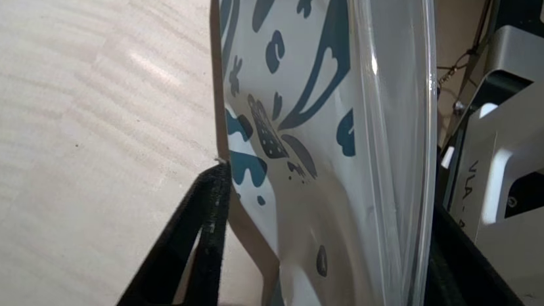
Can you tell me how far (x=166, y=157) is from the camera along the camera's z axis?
8.49 inches

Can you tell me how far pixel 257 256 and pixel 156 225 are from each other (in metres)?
0.052

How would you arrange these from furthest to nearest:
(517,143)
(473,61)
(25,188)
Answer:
(473,61), (517,143), (25,188)

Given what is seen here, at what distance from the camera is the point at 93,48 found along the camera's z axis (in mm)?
227

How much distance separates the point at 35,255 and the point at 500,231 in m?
0.278

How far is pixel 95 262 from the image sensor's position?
0.193 m

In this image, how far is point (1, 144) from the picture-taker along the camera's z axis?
0.202 metres

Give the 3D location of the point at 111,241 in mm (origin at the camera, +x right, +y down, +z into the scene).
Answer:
(-75, 42, 197)

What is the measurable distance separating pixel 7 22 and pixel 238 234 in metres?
0.160

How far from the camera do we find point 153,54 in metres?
0.233

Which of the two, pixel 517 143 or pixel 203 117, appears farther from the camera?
pixel 517 143

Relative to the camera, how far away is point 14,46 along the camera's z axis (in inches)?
8.64

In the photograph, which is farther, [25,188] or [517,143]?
[517,143]

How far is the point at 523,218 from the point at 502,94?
0.577 feet

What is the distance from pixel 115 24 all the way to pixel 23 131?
74 millimetres

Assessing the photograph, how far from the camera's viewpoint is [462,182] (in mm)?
363

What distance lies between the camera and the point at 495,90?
1.315 feet

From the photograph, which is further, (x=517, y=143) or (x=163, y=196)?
(x=517, y=143)

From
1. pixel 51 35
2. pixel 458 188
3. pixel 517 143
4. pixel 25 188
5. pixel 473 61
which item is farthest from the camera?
pixel 473 61

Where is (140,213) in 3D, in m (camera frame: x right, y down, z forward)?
(-0.064, 0.029, 0.204)

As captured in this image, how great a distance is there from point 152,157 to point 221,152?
35 mm

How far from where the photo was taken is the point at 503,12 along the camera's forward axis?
42.4 cm

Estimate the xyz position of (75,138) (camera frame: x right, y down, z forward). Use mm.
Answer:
(-96, -7, 210)
